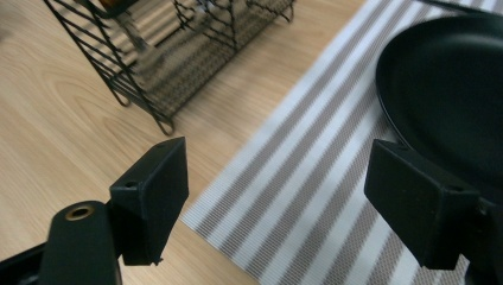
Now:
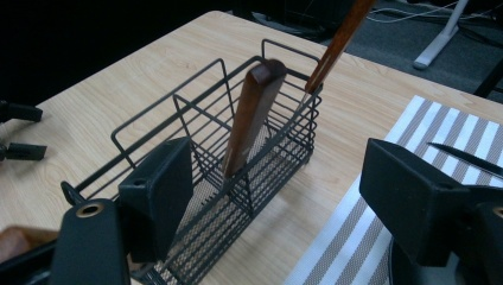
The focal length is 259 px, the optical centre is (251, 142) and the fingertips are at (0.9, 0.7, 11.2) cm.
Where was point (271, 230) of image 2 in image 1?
[255, 76]
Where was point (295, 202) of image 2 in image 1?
[279, 52]
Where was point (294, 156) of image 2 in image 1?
[273, 10]
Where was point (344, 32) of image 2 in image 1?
out of view
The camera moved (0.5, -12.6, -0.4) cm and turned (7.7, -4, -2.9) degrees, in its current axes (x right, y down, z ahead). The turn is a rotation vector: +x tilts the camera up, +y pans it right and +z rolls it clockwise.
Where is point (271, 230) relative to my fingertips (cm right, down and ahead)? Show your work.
Match in image 1: (255, 76)
Lens distortion: small
With the camera's turn undone = (255, 76) rotated by (-7.7, 4, 2.9) degrees = (275, 113)
Disparity in y = 113 - 230 = -117 px
Pixels from centre = 113 - 142 = -29 px
Depth = (focal length · move down - pixels from centre · move ahead) / disparity = (259 · (-12.6) - (-29) · (-0.4)) / (-117) = (-3263.4 - 11.6) / (-117) = -3275 / (-117) = 28.0 cm
Right of the camera = (x - centre x) · depth / focal length = (271 - 251) · 28.0 / 259 = 2.2 cm
Down from the camera = (y - centre y) · depth / focal length = (230 - 142) · 28.0 / 259 = 9.5 cm
Offset = (right, down, depth) - fingertips = (2.2, 9.5, 28.0) - (0.9, 0.7, 11.2) = (1.3, 8.8, 16.8) cm
Between the fingers? no
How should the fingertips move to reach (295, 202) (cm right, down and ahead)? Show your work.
Match in image 1: (279, 52)
Lens distortion: small
With the camera's turn undone = (279, 52) rotated by (-7.7, 4, 2.9) degrees = (300, 91)
Disparity in y = 91 - 202 = -111 px
Pixels from centre = 91 - 142 = -51 px
Depth = (focal length · move down - pixels from centre · move ahead) / disparity = (259 · (-12.6) - (-51) · (-0.4)) / (-111) = (-3263.4 - 20.4) / (-111) = -3283.8 / (-111) = 29.6 cm
Right of the camera = (x - centre x) · depth / focal length = (295 - 251) · 29.6 / 259 = 5.0 cm
Down from the camera = (y - centre y) · depth / focal length = (202 - 142) · 29.6 / 259 = 6.9 cm
Offset = (right, down, depth) - fingertips = (5.0, 6.9, 29.6) - (0.9, 0.7, 11.2) = (4.1, 6.2, 18.4) cm
Between the fingers? no
